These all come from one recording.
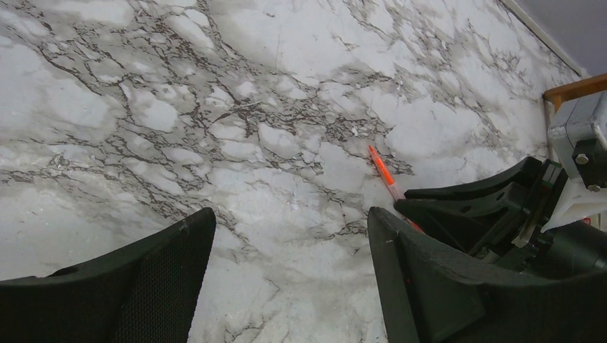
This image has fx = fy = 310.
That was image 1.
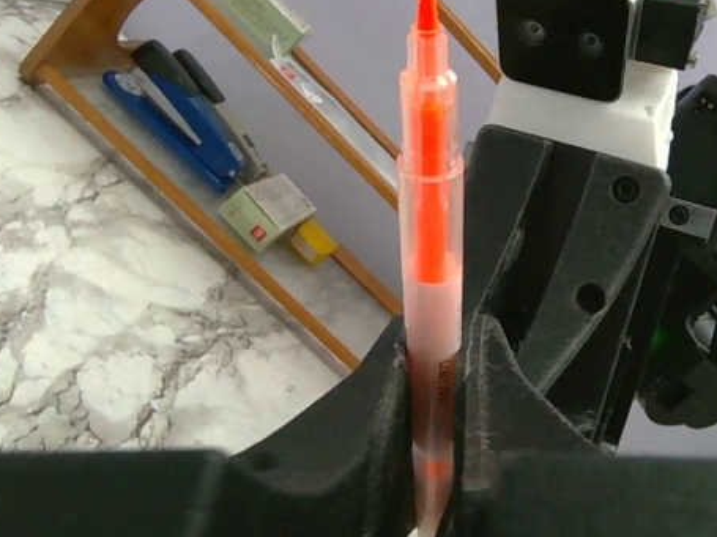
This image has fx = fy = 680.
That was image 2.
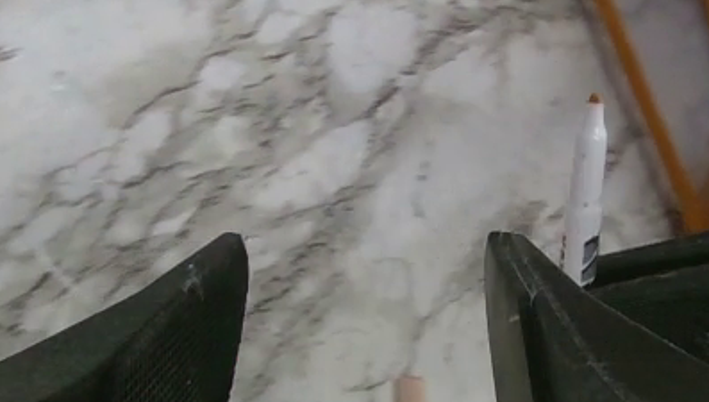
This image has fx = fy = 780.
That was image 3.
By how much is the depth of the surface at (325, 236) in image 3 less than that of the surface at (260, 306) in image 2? 283mm
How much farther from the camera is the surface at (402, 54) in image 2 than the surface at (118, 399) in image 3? 699mm
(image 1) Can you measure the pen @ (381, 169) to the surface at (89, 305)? 276mm
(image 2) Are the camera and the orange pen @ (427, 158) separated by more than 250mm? no
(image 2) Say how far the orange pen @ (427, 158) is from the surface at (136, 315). 439mm
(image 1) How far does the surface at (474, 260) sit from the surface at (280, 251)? 178mm
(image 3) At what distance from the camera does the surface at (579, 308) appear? 101mm
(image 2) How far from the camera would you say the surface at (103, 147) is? 627mm
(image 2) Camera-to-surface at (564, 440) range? 79mm
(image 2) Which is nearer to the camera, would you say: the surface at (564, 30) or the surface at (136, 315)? the surface at (564, 30)
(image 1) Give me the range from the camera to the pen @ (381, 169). 309mm
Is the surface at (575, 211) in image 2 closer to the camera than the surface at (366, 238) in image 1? yes
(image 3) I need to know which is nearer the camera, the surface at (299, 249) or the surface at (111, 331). the surface at (111, 331)
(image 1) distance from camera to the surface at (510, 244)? 230mm
